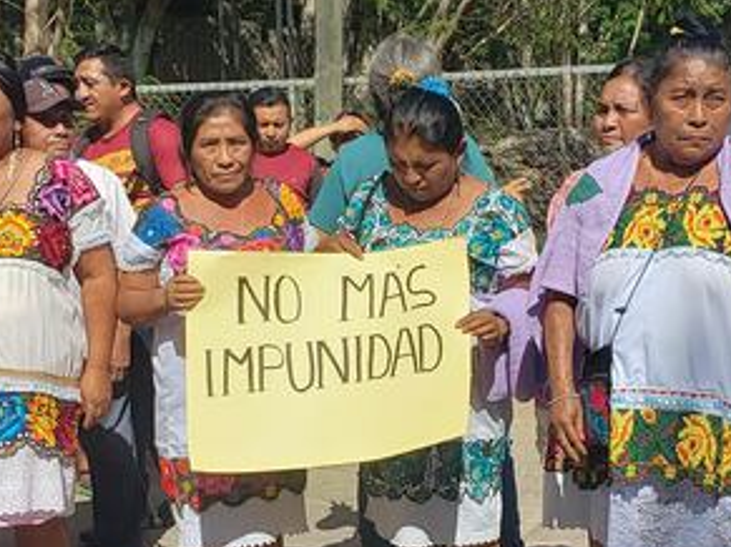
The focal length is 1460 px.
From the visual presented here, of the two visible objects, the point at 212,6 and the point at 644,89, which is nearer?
the point at 644,89

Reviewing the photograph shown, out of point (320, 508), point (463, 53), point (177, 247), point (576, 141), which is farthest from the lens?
point (463, 53)

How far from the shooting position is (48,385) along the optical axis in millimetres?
4195

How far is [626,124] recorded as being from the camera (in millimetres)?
4711

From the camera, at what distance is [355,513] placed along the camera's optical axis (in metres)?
6.48

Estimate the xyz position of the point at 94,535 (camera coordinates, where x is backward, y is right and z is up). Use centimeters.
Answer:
(-556, -104, -101)

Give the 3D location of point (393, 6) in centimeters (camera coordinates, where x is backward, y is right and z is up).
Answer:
(-2014, 38, 362)

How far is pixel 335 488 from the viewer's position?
7.03 metres

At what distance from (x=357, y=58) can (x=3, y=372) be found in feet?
58.7

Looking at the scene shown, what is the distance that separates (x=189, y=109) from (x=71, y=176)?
40 cm

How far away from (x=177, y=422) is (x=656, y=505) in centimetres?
149

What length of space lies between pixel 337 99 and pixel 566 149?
2.31 m

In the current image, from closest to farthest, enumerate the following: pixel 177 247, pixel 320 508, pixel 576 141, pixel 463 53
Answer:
pixel 177 247 < pixel 320 508 < pixel 576 141 < pixel 463 53

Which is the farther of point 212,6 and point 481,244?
point 212,6

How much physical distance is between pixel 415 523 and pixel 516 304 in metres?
0.71

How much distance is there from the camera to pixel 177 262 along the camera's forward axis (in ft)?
14.0

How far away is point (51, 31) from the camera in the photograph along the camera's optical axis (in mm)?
18461

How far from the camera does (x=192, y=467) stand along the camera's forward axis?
409cm

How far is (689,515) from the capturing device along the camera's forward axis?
3.61 metres

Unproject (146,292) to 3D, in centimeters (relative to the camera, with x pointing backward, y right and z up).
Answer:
(-427, -64, -6)

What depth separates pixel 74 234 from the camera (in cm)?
430

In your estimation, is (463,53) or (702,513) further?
(463,53)

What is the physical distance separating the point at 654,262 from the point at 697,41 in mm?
573
